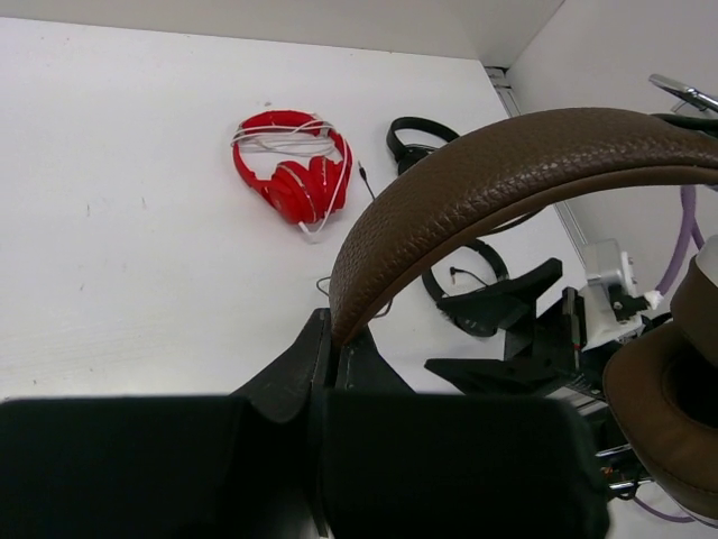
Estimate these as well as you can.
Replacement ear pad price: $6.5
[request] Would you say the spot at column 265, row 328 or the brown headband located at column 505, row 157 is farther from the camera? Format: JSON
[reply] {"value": "spot at column 265, row 328"}
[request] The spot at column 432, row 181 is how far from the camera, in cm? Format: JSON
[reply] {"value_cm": 10.4}
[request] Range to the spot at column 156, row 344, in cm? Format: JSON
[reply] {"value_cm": 51.0}
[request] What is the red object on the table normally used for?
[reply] Listening to audio
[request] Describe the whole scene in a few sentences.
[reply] A black gripper at the bottom of the view holds the brown, leather-like headband of a pair of headphones. Behind it is a white table with red headphones wrapped in a white cable and some black headphones. On the right there is another black gripper, along with a purple cable.
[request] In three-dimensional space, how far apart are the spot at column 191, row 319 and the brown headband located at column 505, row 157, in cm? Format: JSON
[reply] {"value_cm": 50.6}
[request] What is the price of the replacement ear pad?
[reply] $6.5
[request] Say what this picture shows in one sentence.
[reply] A black gripper is holding brown headphones over a white table where red and black headphones are lying.
